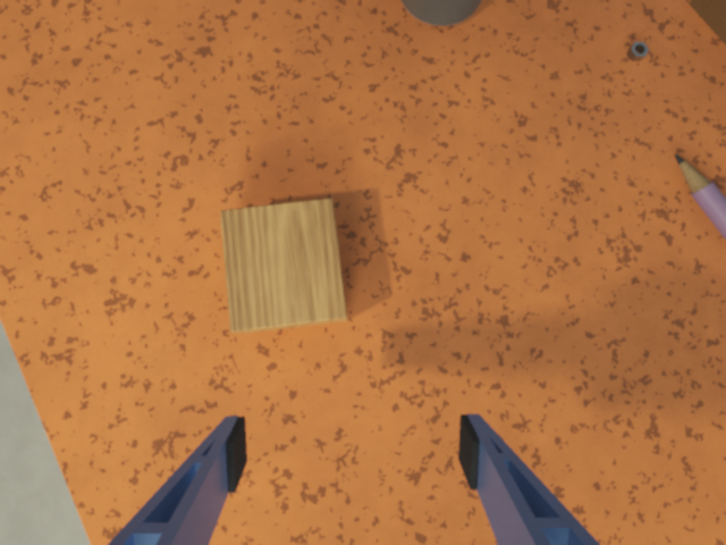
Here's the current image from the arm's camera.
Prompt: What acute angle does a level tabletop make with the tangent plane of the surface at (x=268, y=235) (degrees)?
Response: 0

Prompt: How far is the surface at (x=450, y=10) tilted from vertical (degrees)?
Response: 0

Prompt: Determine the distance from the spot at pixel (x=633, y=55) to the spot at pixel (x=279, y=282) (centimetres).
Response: 25.3

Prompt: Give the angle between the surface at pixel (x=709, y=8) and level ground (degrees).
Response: 90

